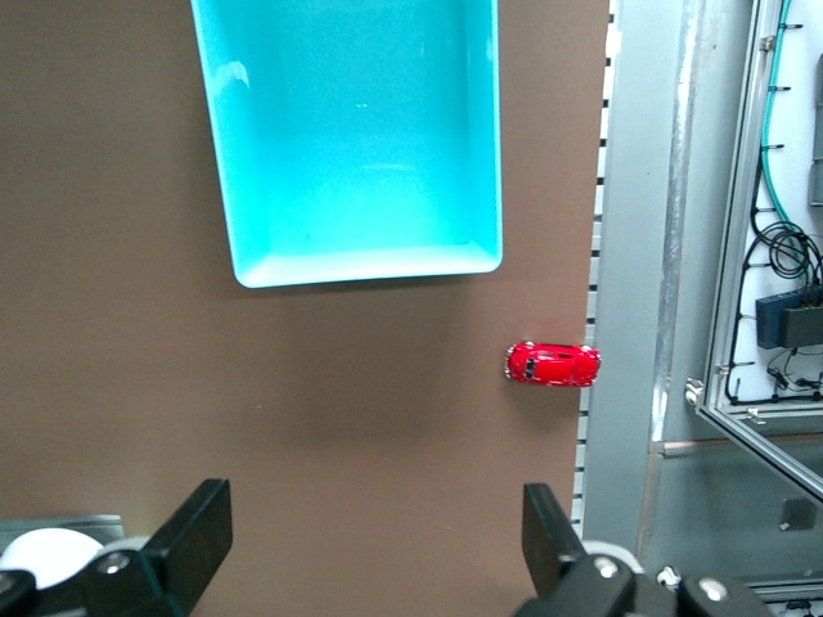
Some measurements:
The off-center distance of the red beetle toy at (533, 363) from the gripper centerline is 14.8 cm to the right.
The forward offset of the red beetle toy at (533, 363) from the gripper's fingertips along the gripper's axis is 39.3 cm.
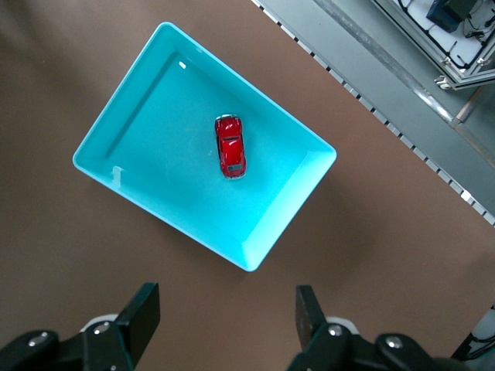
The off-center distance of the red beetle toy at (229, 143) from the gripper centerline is 2.0 cm to the left.
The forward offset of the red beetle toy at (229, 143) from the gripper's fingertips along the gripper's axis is 35.8 cm.
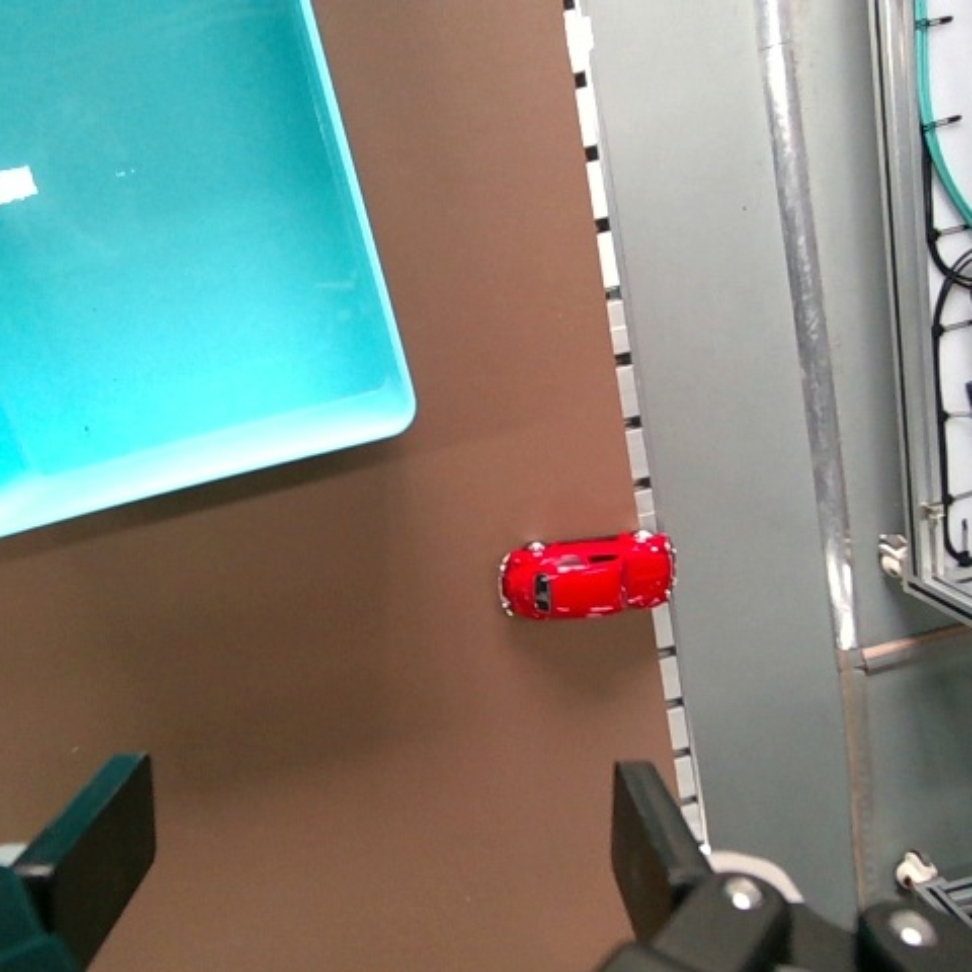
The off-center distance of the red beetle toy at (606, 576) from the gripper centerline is 11.3 cm to the right.
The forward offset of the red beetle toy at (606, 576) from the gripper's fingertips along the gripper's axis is 30.7 cm.
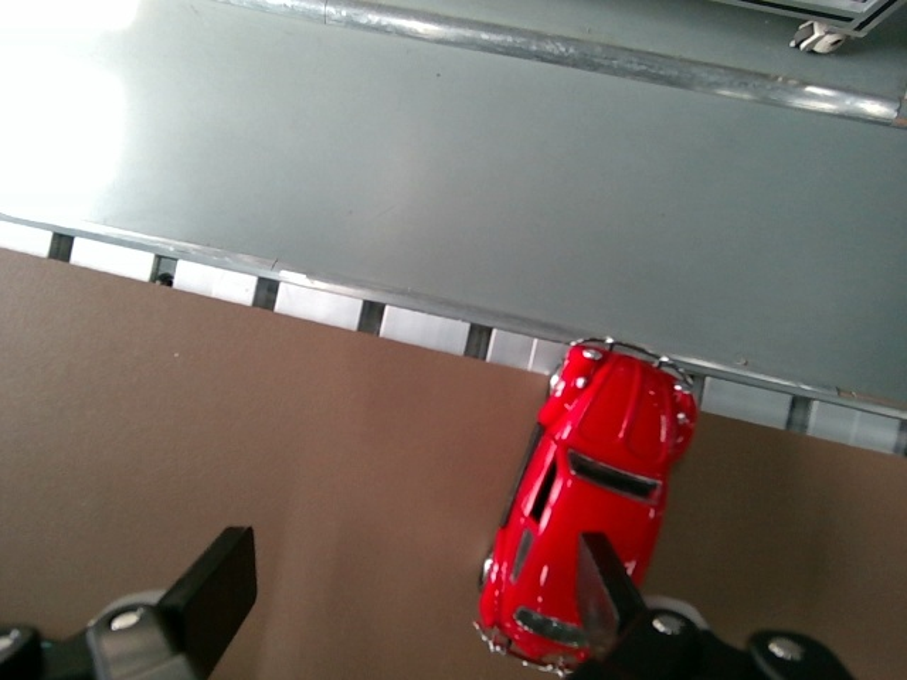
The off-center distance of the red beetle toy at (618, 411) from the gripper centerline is 6.1 cm to the right.
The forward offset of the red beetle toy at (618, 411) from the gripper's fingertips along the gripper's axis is 1.1 cm.
